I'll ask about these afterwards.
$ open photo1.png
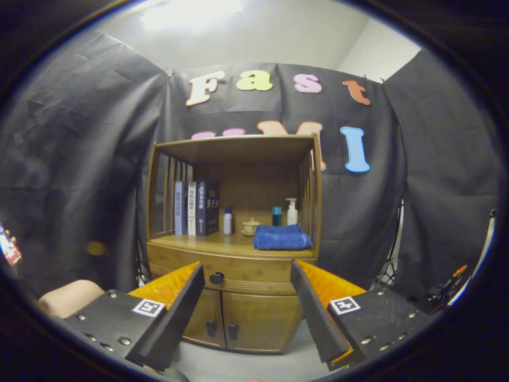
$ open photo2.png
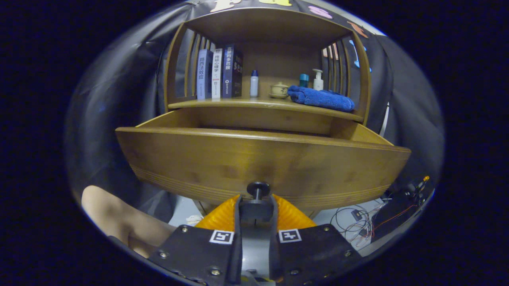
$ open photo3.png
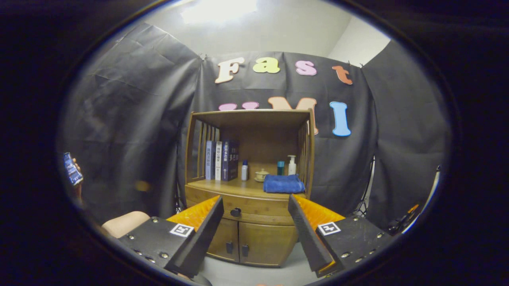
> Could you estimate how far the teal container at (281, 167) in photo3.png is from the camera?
~77.1 centimeters
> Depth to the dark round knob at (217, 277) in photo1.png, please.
~44.4 centimeters
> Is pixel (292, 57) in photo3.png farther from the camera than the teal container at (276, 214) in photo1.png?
yes
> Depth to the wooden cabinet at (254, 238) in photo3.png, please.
~47.7 centimeters
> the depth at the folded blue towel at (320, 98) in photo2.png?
~30.3 centimeters
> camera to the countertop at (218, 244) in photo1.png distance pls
~58.8 centimeters
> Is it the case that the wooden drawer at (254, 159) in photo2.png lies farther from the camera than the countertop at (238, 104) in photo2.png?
no
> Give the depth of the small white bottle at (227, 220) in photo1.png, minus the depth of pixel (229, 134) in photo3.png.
-17.4 centimeters
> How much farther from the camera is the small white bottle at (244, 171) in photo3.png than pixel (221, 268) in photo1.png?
32.3 centimeters
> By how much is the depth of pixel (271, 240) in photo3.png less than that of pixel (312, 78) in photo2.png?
7.1 centimeters
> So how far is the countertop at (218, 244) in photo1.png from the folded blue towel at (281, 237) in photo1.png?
~22.7 centimeters
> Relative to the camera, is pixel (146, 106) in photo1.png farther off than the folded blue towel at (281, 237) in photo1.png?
yes
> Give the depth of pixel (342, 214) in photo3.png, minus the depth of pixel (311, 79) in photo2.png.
30.3 centimeters
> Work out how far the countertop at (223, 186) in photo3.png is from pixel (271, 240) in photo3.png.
~39.9 centimeters
